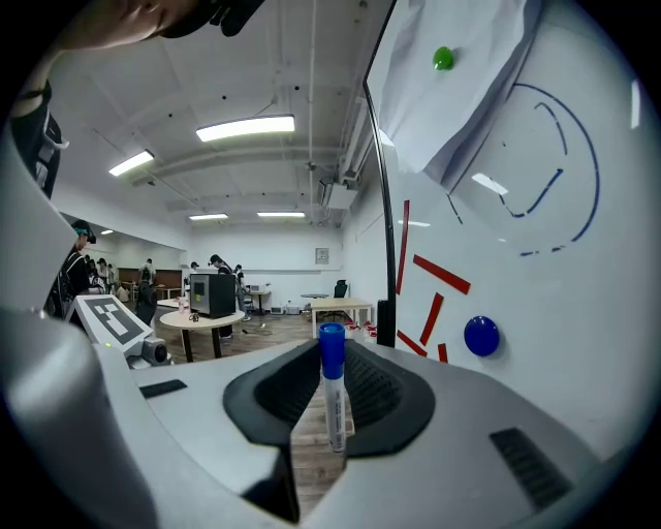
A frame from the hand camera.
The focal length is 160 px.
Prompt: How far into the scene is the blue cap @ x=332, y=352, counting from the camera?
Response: 0.11 meters.

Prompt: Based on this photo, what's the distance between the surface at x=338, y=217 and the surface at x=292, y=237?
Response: 1.62 meters.

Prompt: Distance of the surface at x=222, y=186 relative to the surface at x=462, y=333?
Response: 4.76 meters.

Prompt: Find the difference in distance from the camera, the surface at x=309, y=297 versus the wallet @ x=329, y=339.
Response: No wallet in view.

